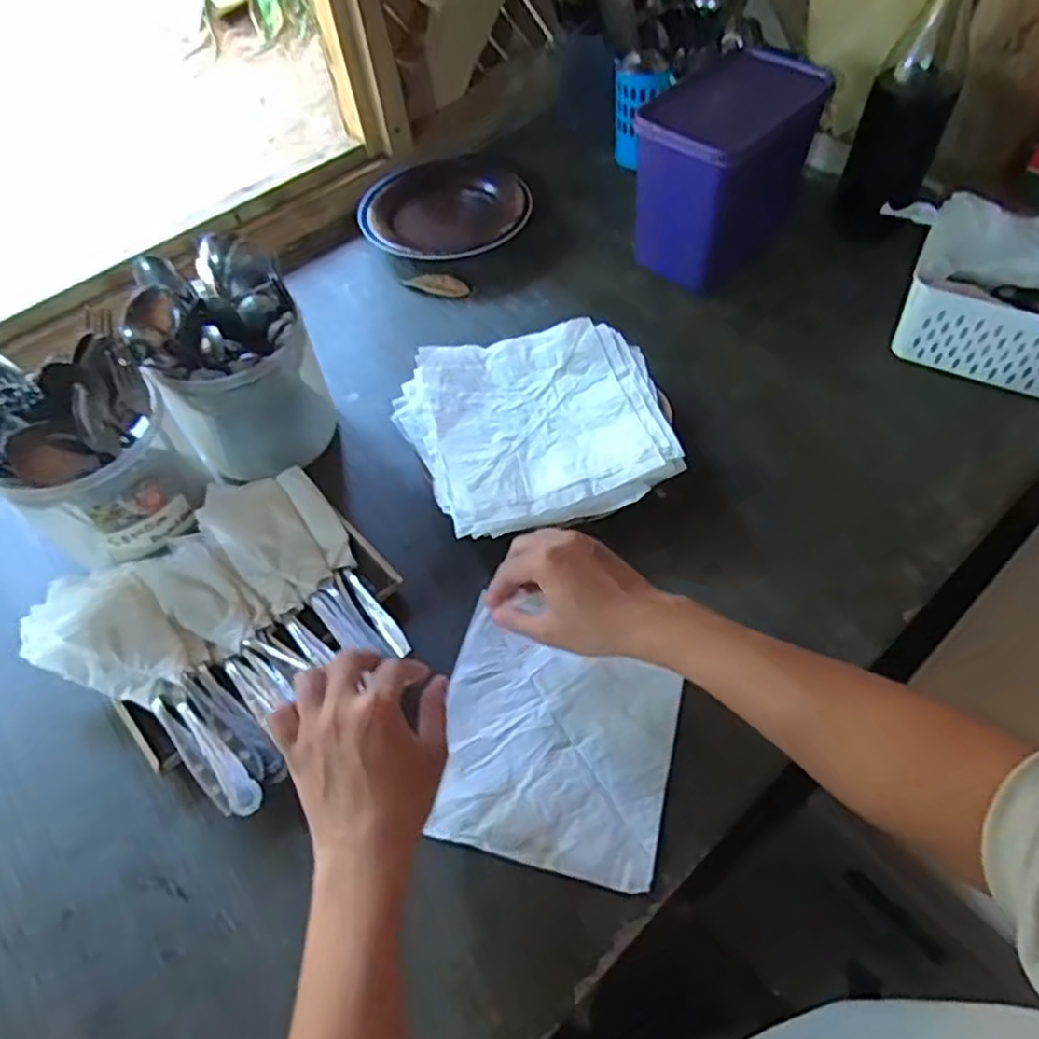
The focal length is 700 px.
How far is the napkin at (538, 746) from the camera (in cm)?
51.9
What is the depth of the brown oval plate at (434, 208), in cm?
88.8
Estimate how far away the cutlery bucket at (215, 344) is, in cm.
64.7
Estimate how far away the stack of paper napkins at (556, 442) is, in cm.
64.6
